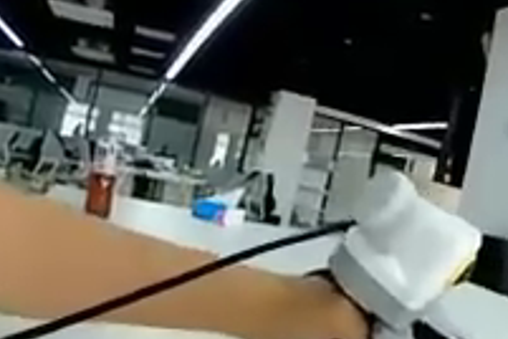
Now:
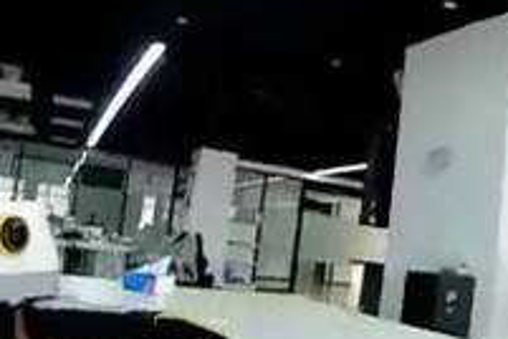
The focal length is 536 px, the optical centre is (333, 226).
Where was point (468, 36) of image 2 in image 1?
out of view
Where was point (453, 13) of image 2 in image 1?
out of view
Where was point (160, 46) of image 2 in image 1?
out of view
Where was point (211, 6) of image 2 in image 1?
out of view
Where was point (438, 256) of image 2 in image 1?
out of view
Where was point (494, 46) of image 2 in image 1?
out of view
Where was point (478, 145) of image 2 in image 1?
out of view
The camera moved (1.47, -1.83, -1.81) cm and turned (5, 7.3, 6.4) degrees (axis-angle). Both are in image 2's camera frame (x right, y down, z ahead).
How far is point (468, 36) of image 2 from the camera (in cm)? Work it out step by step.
Match in image 1: out of view, so can't triangulate
Estimated depth ≈ 336.9 cm
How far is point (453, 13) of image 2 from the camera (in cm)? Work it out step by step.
Match in image 1: out of view, so can't triangulate
Estimated depth ≈ 342.2 cm
